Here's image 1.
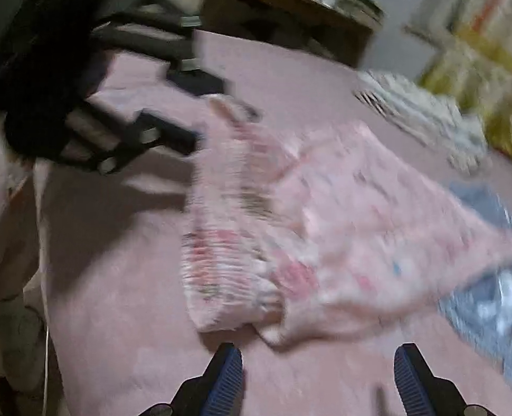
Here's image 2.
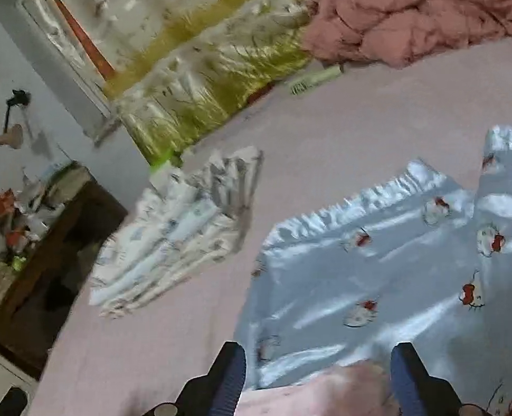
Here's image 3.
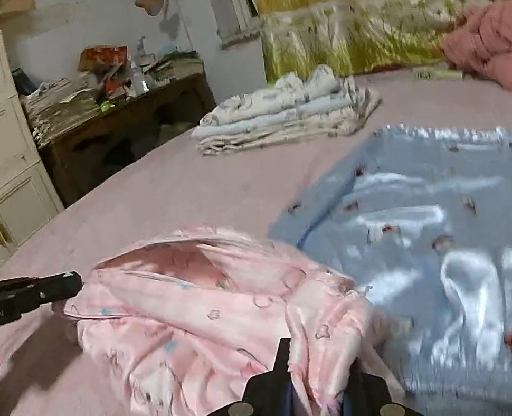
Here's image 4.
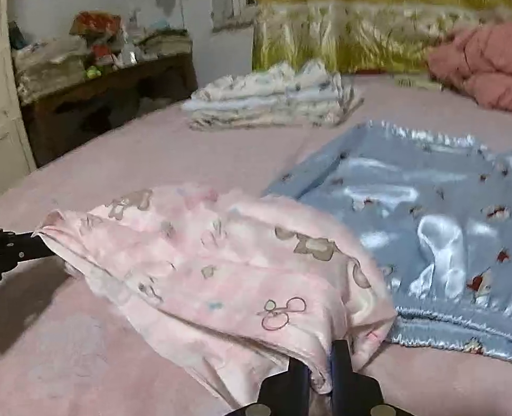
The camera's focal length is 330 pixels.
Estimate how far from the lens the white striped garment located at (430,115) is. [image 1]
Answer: 0.605 m.
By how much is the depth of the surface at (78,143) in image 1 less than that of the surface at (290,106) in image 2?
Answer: 0.612 m.
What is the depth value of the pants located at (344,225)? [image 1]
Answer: 0.224 m.
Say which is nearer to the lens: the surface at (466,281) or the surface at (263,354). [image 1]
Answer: The surface at (263,354).
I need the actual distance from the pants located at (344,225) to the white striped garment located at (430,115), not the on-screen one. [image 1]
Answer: 0.533 m.
